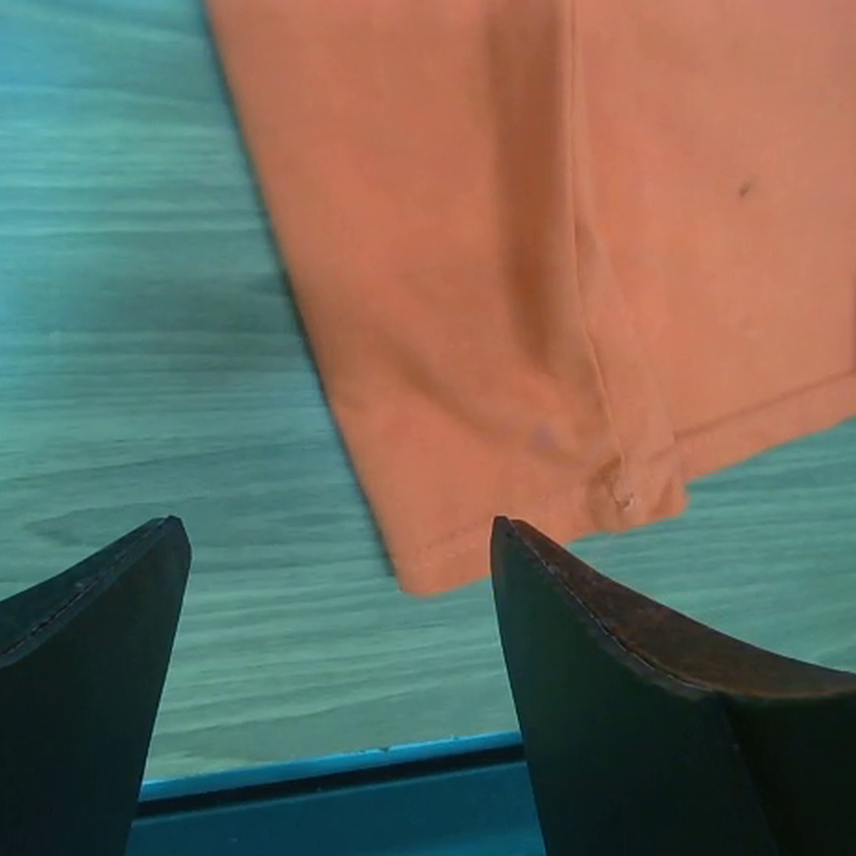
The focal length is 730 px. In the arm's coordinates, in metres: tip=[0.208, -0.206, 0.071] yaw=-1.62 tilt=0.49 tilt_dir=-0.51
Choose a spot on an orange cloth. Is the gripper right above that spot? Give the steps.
Orange cloth: pixel (612, 248)
Spot straight below the gripper: (295, 423)
Error right in the image ≈ 0.088 m
Error up in the image ≈ 0.044 m
Image right, in the arm's axes = (cos(yaw), sin(yaw)) = (cos(-1.62), sin(-1.62)) = (-0.049, -0.999)
Image up, in the arm's axes = (-sin(yaw), cos(yaw)) = (0.999, -0.049)
Move = error right * image right + error up * image up = 0.088 * (-0.049, -0.999) + 0.044 * (0.999, -0.049) = (0.040, -0.090) m
New position = tip + move = (0.208, -0.206) + (0.040, -0.090) = (0.248, -0.296) m
Distance to move = sqrt(0.040^2 + (-0.090)^2) = 0.098 m
Lined up (within 0.02 m)? 0.098 >= 0.02, so no
